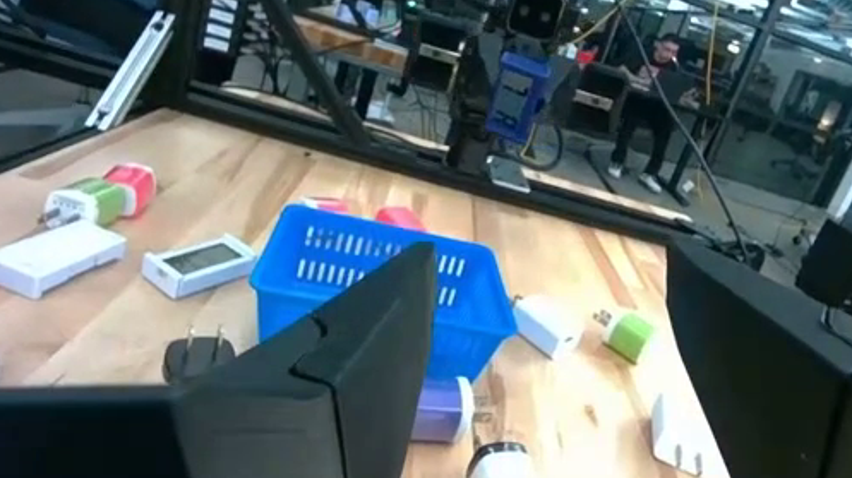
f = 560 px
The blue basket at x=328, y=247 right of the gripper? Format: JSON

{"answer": false}

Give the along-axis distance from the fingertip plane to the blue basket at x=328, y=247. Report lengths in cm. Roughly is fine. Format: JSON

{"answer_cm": 26}

